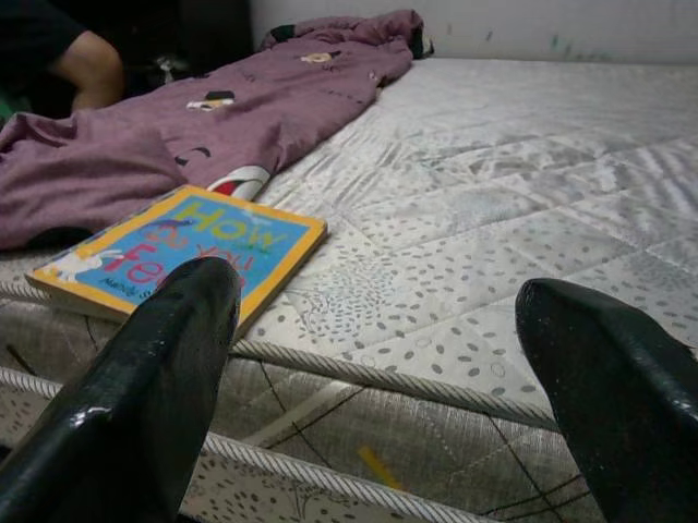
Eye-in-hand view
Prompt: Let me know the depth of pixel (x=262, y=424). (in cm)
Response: The depth is 28.7cm.

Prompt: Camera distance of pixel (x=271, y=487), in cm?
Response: 30.7cm, roughly.

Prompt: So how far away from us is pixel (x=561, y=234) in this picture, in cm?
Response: 40.6cm from the camera.

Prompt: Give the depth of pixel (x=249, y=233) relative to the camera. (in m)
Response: Pixel (x=249, y=233) sits about 0.400m away.

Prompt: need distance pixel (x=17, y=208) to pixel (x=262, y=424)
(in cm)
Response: 30.1cm

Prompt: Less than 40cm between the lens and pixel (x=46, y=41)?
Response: Nope

